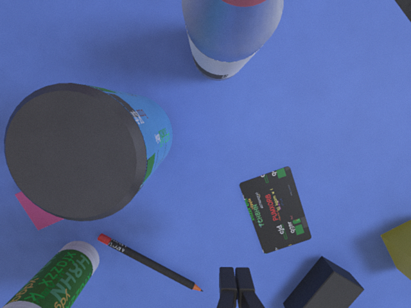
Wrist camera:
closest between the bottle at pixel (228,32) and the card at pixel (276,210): the bottle
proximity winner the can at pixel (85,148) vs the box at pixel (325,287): the can
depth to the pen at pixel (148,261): 245 mm
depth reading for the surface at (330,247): 250 mm
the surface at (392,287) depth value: 261 mm
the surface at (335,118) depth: 223 mm
